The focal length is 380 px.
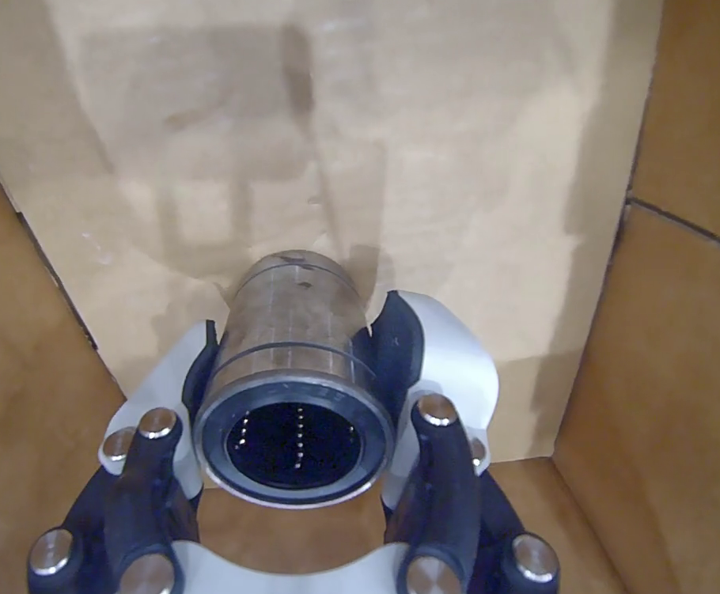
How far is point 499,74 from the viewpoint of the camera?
0.119m

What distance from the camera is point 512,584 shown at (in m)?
0.063

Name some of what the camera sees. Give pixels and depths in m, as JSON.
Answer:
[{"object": "steel cylinder", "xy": [292, 395], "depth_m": 0.087}]

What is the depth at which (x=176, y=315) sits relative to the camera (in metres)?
0.146

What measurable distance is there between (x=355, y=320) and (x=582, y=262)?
3.96 inches

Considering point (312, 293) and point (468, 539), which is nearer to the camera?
point (468, 539)

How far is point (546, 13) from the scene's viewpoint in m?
0.111

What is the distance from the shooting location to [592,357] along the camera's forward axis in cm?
17.8

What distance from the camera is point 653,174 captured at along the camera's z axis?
131 mm

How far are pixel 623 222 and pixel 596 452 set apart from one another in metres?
0.105

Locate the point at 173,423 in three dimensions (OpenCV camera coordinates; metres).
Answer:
(-0.043, 0.029, 0.081)

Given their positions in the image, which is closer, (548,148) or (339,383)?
(339,383)

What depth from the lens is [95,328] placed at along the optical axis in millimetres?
145

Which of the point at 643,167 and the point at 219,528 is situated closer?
the point at 643,167

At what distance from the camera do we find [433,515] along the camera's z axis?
6.7 centimetres

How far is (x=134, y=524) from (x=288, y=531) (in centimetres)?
15.5

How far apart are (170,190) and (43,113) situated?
1.70 inches

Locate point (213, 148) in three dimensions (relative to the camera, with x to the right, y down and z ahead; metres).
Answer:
(-0.047, -0.048, 0.117)
